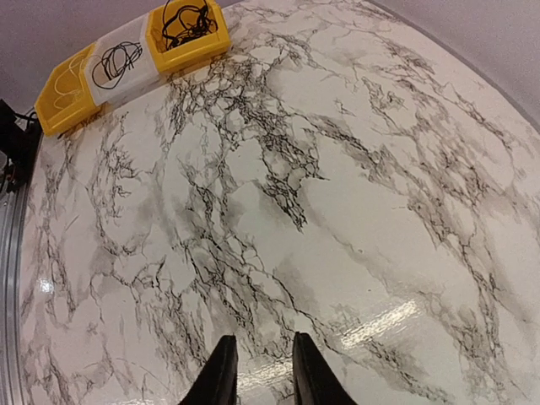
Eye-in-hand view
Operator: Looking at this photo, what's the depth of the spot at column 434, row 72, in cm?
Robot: 31.4 centimeters.
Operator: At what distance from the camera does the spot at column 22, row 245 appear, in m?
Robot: 0.335 meters.
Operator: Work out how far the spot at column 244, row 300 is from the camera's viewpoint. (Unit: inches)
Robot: 9.1 inches.
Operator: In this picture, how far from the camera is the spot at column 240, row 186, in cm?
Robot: 28.9 centimeters.
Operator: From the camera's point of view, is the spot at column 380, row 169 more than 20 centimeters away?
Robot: Yep.
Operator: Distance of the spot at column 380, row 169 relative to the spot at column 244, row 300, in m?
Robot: 0.173 meters.
